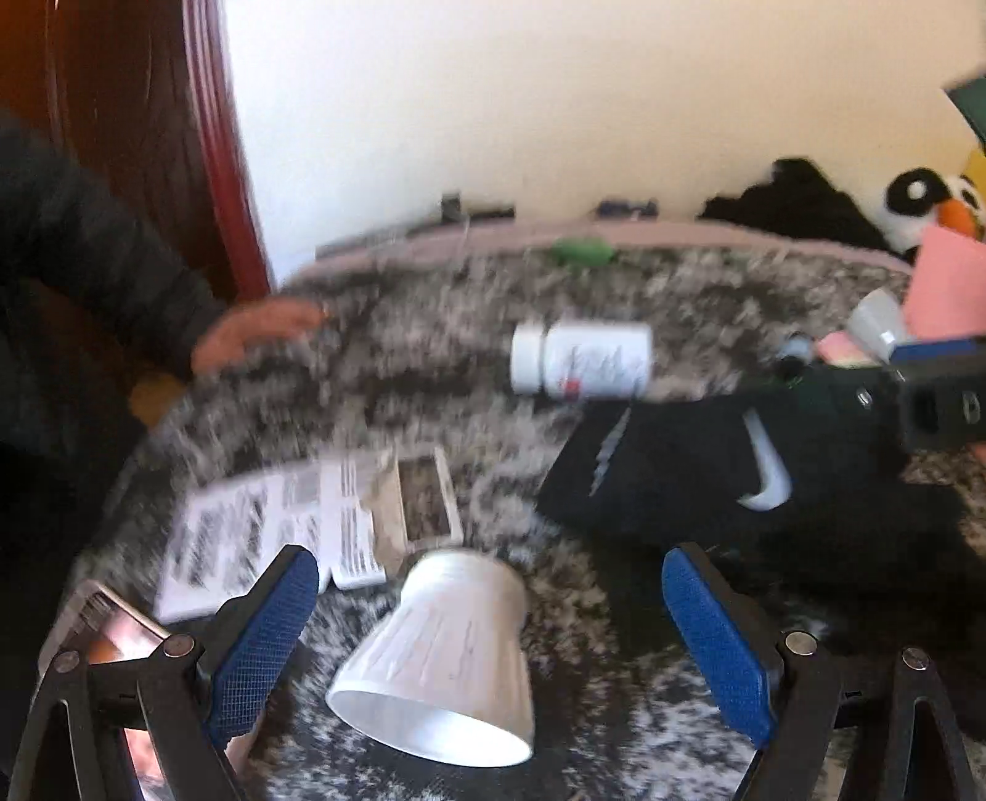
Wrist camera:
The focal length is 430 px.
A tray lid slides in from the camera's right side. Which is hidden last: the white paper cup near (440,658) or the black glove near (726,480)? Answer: The white paper cup.
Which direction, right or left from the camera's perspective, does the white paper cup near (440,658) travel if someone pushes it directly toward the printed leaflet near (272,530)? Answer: Left.
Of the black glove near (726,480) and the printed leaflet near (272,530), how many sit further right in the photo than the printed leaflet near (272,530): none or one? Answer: One.
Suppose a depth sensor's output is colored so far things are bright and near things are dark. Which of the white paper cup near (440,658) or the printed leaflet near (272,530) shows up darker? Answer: The white paper cup.
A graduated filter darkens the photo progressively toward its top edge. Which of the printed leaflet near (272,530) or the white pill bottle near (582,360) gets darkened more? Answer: The white pill bottle.
